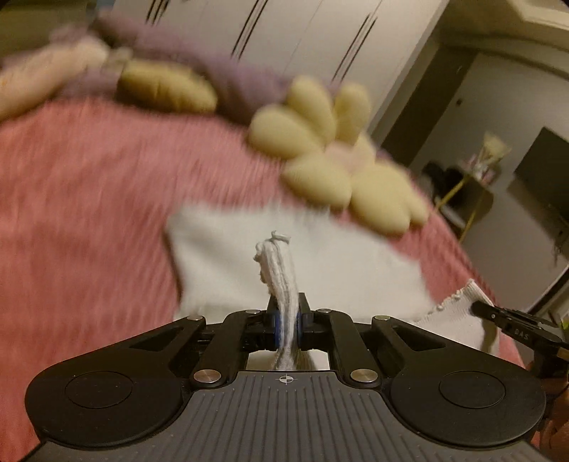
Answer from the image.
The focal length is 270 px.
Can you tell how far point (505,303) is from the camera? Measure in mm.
Roughly 1471 mm from the viewpoint.

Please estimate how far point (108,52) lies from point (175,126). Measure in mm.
About 429 mm.

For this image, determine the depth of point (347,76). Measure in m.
1.803 m, roughly.

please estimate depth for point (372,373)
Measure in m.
About 0.061 m.

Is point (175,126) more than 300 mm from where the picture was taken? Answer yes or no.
Yes

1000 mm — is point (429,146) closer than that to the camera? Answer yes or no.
No

